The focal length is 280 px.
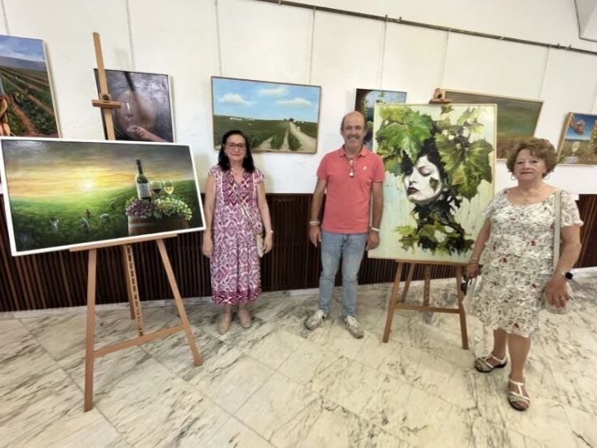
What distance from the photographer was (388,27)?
2.39 m

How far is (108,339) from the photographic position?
210 cm

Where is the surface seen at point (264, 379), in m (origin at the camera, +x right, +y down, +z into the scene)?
(-0.22, 0.99, 1.77)

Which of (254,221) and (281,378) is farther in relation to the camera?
(254,221)

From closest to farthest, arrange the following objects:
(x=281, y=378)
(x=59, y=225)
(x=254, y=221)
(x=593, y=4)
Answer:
(x=59, y=225) → (x=281, y=378) → (x=254, y=221) → (x=593, y=4)

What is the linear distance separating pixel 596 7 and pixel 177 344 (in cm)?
479

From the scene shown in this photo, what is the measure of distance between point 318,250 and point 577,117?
3.16m

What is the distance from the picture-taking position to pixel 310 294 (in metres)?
2.86

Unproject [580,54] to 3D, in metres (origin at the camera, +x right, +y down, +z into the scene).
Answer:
(2.88, -1.74, 2.83)

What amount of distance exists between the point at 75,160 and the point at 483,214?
8.00 feet

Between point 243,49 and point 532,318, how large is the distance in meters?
2.68

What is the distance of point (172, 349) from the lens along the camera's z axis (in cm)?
200

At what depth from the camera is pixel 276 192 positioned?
2.59 metres

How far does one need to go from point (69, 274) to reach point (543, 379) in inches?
144

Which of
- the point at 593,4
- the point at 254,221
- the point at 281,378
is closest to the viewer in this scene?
the point at 281,378

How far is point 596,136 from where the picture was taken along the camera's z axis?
10.3 ft

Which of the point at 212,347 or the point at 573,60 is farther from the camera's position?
the point at 573,60

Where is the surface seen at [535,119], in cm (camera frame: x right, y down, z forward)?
(246, -108, 287)

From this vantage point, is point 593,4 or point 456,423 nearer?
point 456,423

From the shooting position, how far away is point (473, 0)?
2.47 meters

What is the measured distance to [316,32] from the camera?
2281 mm

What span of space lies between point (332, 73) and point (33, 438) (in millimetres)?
3039

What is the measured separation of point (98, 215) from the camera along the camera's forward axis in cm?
154
